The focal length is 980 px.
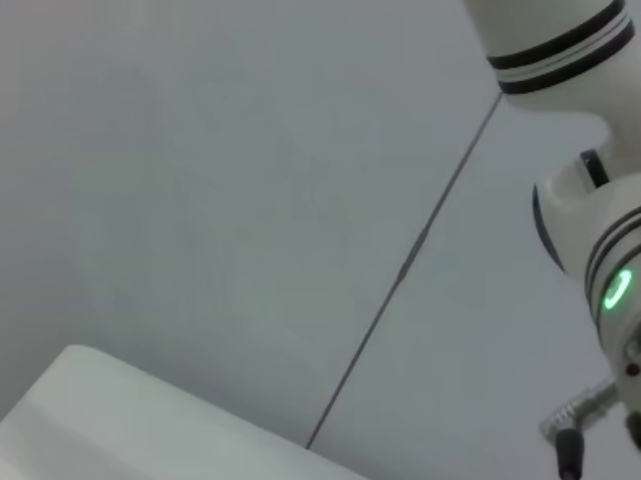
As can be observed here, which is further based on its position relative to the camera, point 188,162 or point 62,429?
point 188,162

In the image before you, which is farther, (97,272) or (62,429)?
(97,272)

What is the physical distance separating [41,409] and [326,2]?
34.2 cm

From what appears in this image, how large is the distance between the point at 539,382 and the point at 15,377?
0.397m

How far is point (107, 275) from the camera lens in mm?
724

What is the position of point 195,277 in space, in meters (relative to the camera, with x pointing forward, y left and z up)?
(0.724, 0.093, -0.028)

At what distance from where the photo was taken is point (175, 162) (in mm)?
714

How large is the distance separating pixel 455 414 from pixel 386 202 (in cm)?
17.0

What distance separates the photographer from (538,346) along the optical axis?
0.736 meters

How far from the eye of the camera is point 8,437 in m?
0.528

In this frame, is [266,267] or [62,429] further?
[266,267]

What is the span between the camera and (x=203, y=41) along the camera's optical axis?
0.705 meters

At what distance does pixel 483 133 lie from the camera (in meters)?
0.713

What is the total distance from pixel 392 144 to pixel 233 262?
14.4 centimetres

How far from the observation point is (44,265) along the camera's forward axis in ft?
2.372

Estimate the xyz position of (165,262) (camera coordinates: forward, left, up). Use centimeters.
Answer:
(72.3, 11.5, -1.7)

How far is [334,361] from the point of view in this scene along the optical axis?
73.3cm

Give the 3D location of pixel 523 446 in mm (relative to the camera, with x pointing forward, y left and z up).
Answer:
(745, -154, -158)

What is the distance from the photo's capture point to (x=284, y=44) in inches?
27.79

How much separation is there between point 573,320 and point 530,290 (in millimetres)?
41

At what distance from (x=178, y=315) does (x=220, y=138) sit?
0.445 feet
